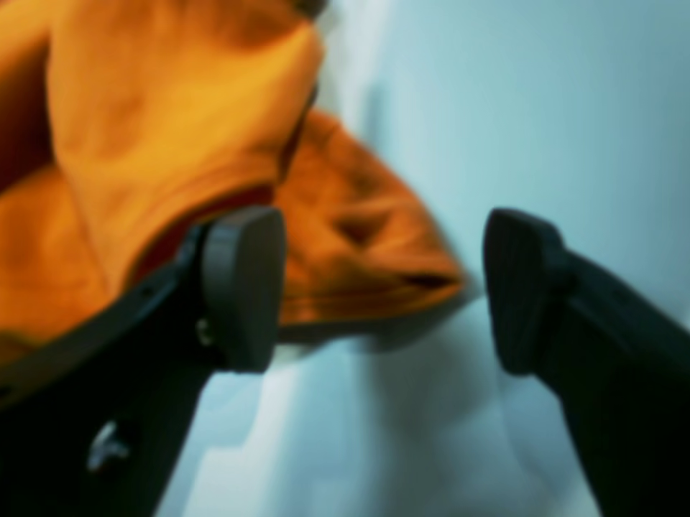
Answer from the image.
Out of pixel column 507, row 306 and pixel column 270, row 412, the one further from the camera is pixel column 270, row 412.
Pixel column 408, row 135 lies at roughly 182 mm from the camera.
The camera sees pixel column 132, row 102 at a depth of 158 mm.
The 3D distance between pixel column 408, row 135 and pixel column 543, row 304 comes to 127 mm.
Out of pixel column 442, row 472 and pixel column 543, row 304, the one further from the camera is pixel column 442, row 472.
